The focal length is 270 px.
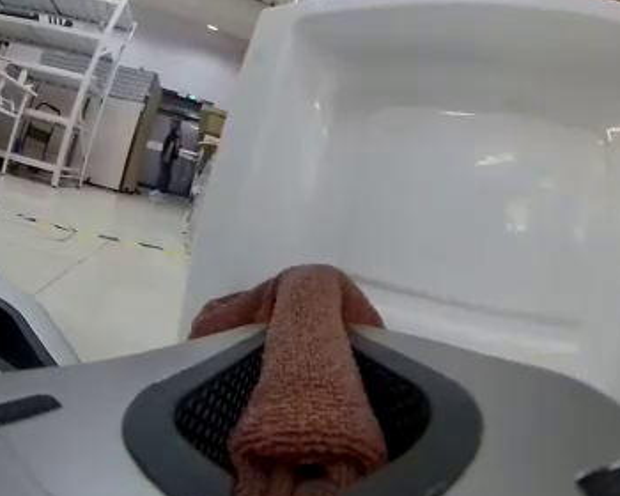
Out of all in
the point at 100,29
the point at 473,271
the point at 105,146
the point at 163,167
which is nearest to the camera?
the point at 473,271

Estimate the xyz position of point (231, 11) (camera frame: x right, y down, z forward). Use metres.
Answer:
(-1.197, -3.407, 2.851)

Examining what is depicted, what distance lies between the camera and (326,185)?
0.516 ft

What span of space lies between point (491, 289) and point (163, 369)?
0.470 ft

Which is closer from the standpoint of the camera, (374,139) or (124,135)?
(374,139)

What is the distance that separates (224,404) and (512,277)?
137 millimetres

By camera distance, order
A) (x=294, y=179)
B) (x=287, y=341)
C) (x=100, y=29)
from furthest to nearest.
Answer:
(x=100, y=29), (x=294, y=179), (x=287, y=341)

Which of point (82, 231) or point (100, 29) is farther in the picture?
point (100, 29)

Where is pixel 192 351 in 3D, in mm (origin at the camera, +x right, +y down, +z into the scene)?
(-38, 36, 86)

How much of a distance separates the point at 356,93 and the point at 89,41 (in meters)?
3.415

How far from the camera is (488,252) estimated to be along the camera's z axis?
0.125 m

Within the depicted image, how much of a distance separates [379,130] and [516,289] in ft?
0.376

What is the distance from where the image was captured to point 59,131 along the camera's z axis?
2182mm

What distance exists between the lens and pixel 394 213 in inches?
5.66

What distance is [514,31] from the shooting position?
0.088 metres

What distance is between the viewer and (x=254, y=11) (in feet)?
9.320

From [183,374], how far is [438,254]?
0.408 ft

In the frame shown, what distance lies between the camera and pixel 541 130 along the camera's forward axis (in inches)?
4.24

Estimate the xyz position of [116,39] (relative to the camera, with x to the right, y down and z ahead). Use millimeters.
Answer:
(-2390, -2345, 2130)

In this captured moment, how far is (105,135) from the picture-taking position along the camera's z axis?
9.218 ft

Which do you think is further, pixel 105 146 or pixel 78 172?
pixel 105 146

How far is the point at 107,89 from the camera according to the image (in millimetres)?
2306

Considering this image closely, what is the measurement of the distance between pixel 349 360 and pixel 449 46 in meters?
0.161
